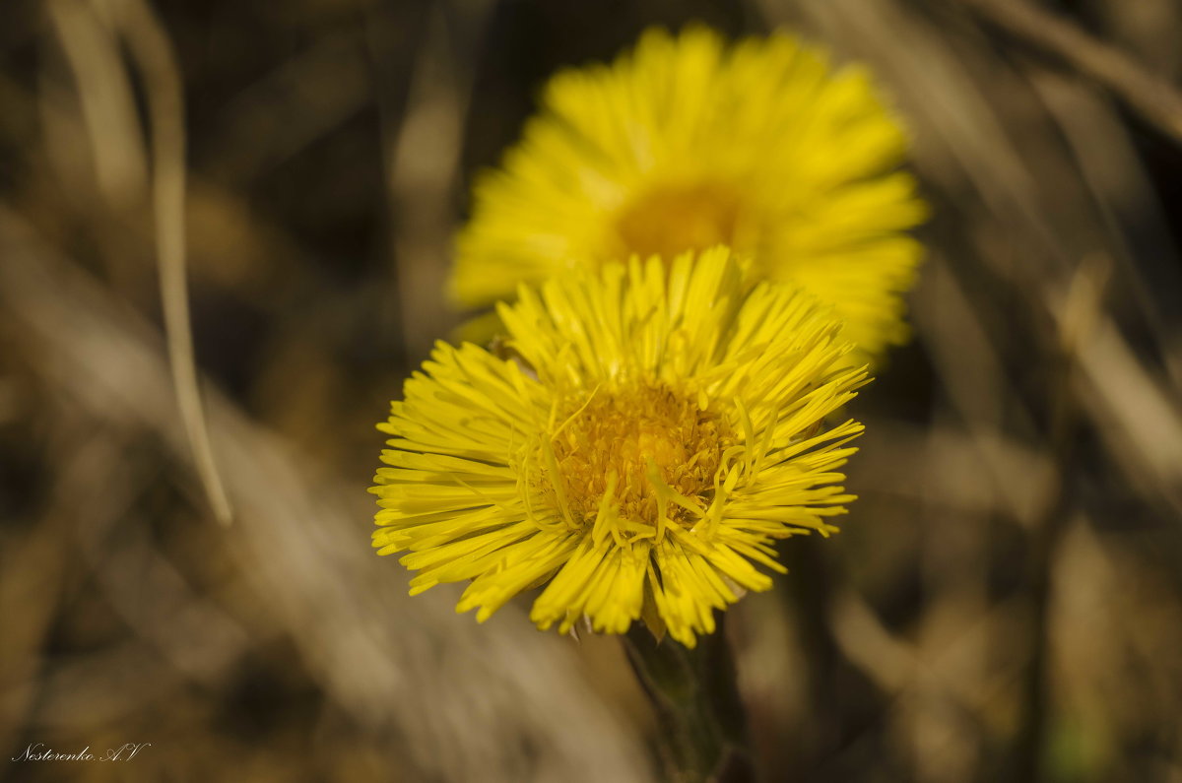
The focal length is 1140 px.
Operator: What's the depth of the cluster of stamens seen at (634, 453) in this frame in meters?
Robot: 0.060
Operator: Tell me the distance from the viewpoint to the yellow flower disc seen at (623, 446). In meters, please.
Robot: 0.061
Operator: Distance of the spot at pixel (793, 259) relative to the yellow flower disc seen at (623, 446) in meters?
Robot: 0.028
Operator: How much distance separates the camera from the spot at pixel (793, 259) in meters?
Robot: 0.082
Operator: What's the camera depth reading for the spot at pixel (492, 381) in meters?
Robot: 0.062
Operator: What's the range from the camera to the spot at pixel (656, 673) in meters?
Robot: 0.057
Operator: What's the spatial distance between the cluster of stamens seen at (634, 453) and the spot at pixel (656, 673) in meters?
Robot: 0.011
